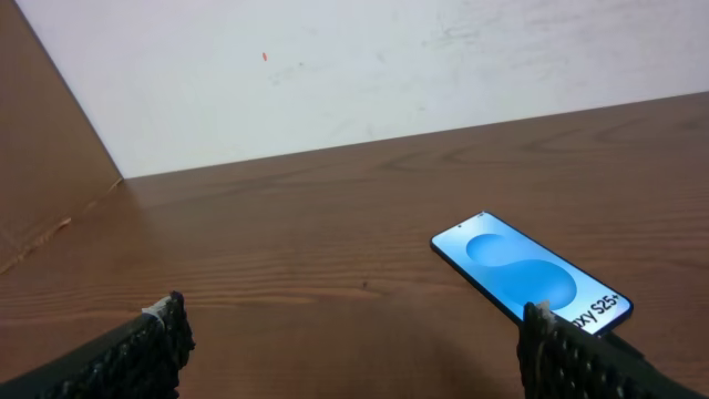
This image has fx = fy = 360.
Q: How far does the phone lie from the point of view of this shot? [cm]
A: about 30 cm
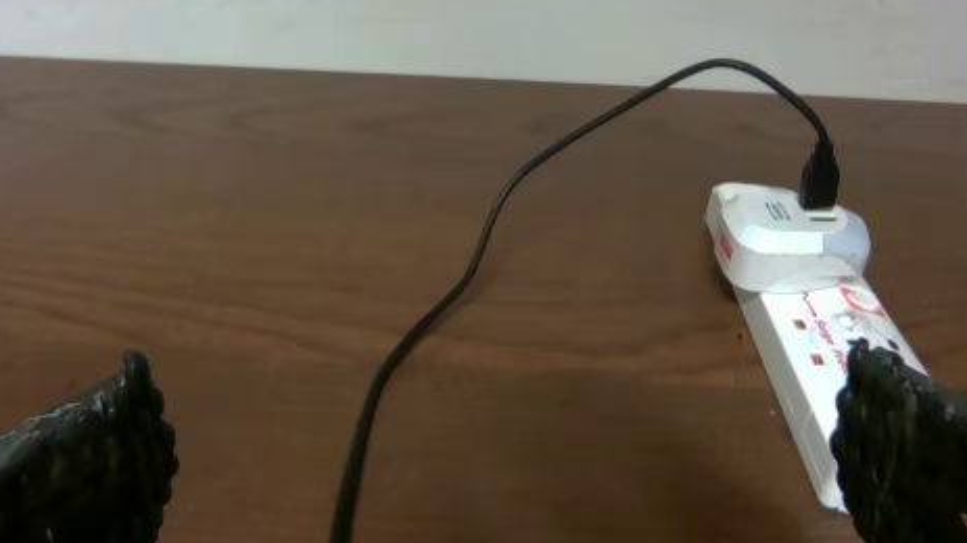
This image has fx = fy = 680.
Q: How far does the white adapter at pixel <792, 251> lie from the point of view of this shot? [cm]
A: about 32 cm
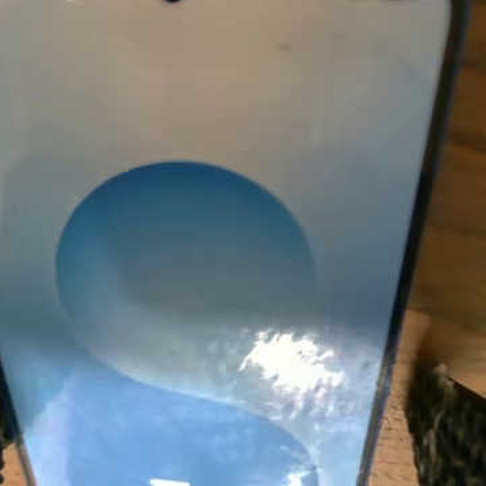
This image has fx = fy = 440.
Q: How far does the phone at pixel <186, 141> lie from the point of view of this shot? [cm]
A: about 7 cm
